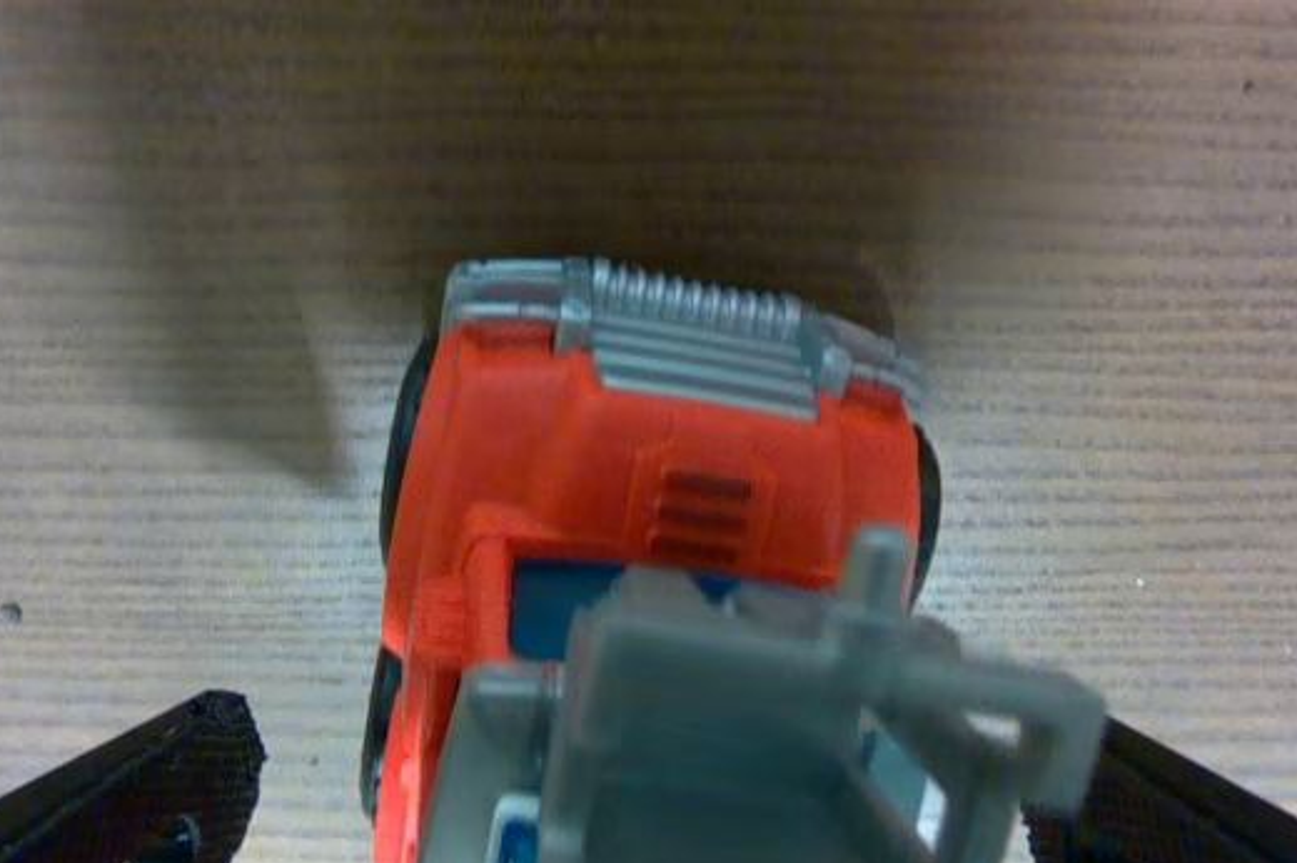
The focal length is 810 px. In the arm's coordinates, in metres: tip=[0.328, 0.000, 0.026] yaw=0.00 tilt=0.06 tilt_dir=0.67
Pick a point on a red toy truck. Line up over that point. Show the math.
Red toy truck: pixel (652, 420)
Where the gripper would land: (609, 560)
Gap right in the image ≈ 0.003 m
Gap up in the image ≈ 0.041 m
Image right, in the arm's axes = (cos(yaw), sin(yaw)) = (cos(0.00), sin(0.00)) = (1.000, 0.000)
Image up, in the arm's axes = (-sin(yaw), cos(yaw)) = (0.000, 1.000)
Move = gap right × image right + gap up × image up = 0.003 × (1.000, 0.000) + 0.041 × (0.000, 1.000) = (0.003, 0.041) m
Target = tip + move = (0.328, 0.000) + (0.003, 0.041) = (0.331, 0.041) m
Length of the move = √(0.003² + 0.041²) = 0.041 m
Already lined up (within 0.02 m)? 0.041 ≥ 0.02, so no
